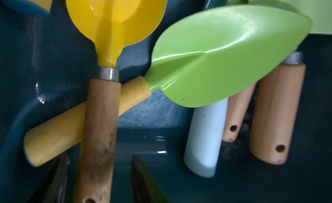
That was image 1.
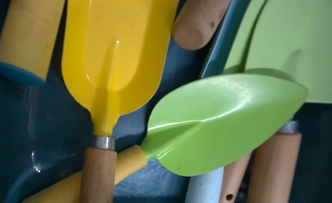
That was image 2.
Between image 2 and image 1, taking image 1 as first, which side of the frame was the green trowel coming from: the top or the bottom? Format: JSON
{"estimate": "the top"}

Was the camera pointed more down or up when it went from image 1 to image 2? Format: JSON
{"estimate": "up"}

